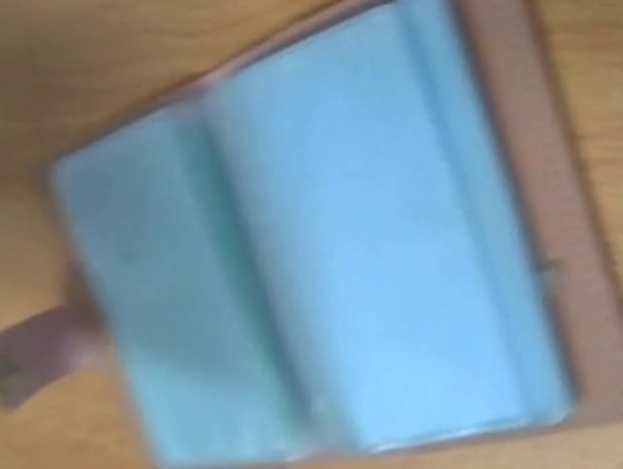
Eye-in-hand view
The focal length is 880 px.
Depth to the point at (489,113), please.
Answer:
approx. 0.189 m
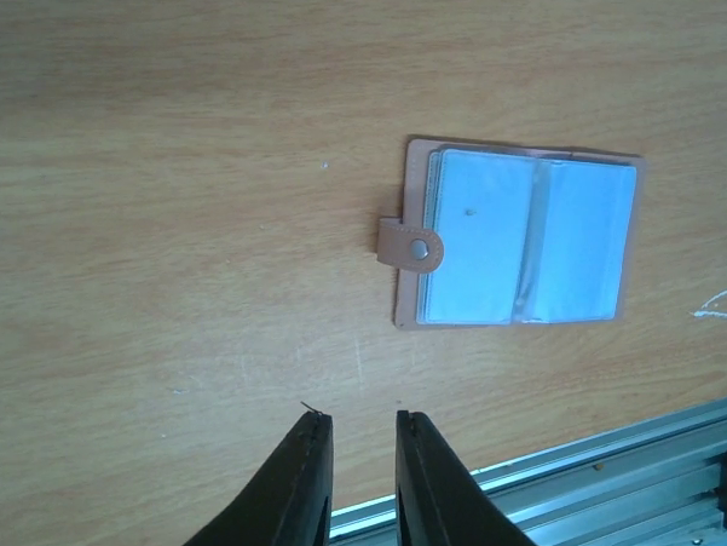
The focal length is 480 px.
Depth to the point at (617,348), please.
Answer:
approx. 0.320 m
